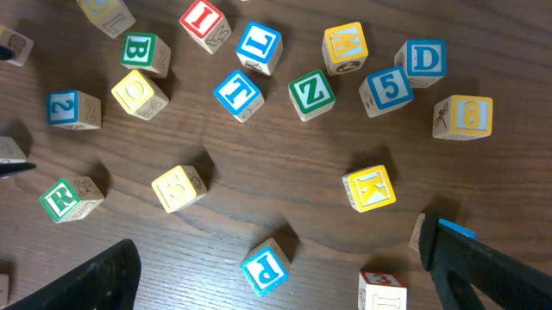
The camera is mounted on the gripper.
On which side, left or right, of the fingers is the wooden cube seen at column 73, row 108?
left
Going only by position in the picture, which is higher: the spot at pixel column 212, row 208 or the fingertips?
the spot at pixel column 212, row 208
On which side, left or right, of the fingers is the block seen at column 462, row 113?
right
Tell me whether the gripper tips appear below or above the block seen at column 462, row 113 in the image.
below
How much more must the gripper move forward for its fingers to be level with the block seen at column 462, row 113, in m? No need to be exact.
0.14
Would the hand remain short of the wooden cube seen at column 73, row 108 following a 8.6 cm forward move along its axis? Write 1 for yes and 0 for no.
1
